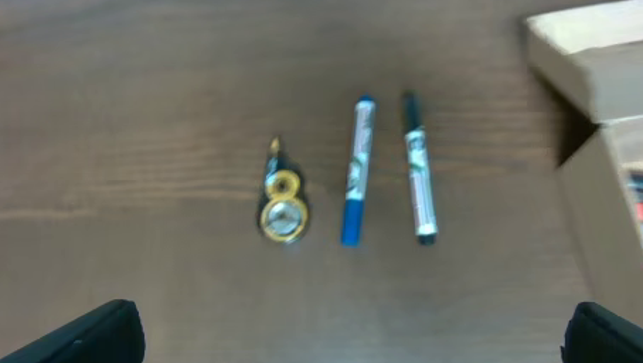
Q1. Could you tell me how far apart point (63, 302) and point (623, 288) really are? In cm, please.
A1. Close to 46.1 centimeters.

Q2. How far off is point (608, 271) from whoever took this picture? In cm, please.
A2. Roughly 32.4 centimeters.

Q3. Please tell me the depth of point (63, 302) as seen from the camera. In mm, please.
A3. 431 millimeters from the camera.

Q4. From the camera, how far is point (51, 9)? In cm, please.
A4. 53.2 centimeters, roughly.

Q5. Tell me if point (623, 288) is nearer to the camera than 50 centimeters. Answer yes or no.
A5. Yes

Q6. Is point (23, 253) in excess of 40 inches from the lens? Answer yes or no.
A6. No

